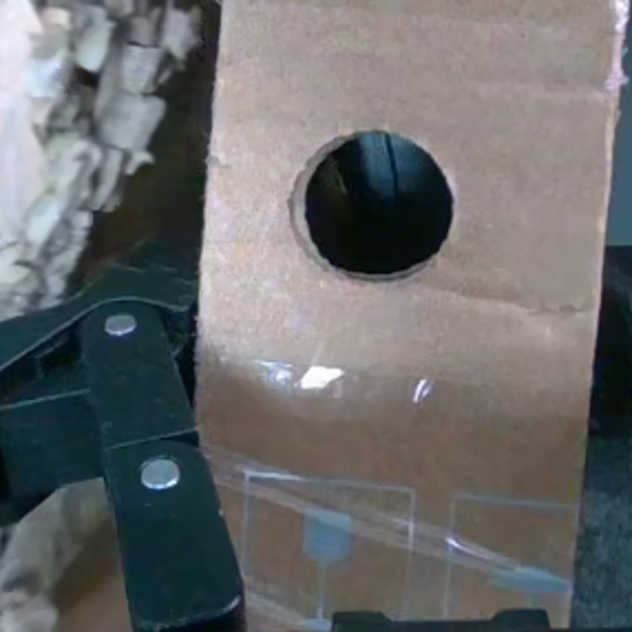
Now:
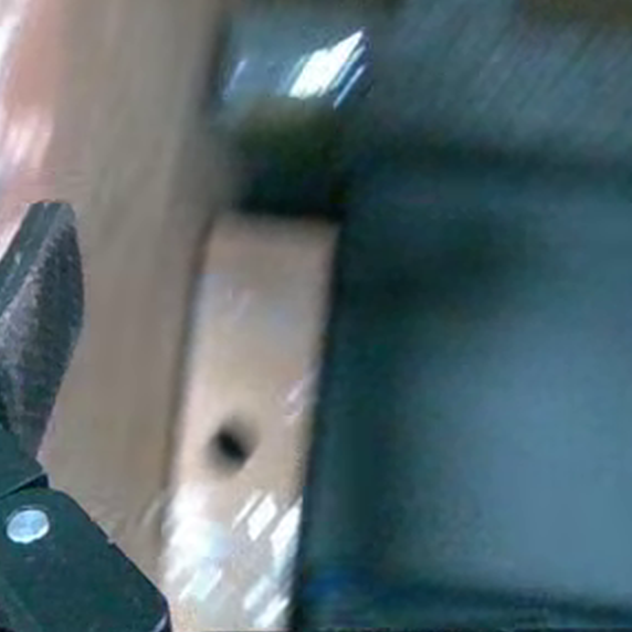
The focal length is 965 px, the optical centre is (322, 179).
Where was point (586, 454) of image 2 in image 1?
out of view
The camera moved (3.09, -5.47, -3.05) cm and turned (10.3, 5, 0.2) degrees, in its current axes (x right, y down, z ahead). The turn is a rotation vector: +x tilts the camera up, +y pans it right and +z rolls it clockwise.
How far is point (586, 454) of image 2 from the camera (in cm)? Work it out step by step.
Match in image 1: out of view, so can't triangulate
Depth by eye ≈ 40.6 cm
